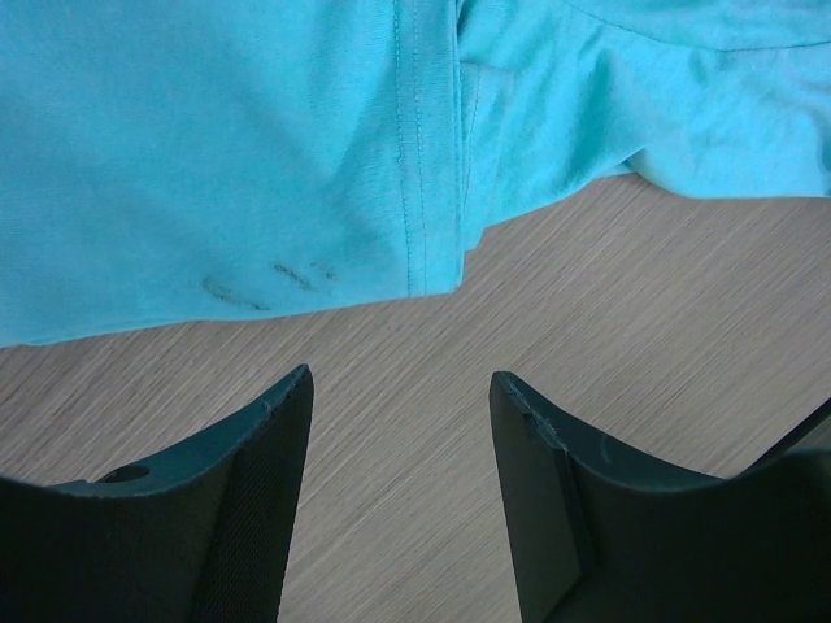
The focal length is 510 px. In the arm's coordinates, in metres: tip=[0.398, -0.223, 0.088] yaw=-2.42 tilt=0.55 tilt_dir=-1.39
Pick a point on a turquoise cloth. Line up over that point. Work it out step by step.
Turquoise cloth: pixel (238, 158)
Where the gripper would land: (364, 307)
Offset right in the picture ≈ -0.039 m
Offset up in the picture ≈ 0.056 m
Picture right, in the arm's axes = (cos(yaw), sin(yaw)) = (cos(-2.42), sin(-2.42)) = (-0.751, -0.661)
Picture up, in the arm's axes = (-sin(yaw), cos(yaw)) = (0.661, -0.751)
Move = offset right × picture right + offset up × picture up = -0.039 × (-0.751, -0.661) + 0.056 × (0.661, -0.751) = (0.066, -0.016) m
Goal = tip + move = (0.398, -0.223) + (0.066, -0.016) = (0.464, -0.239) m
Distance to move = √(0.066² + (-0.016)²) = 0.068 m
Lined up already (within 0.02 m)? 0.068 ≥ 0.02, so no
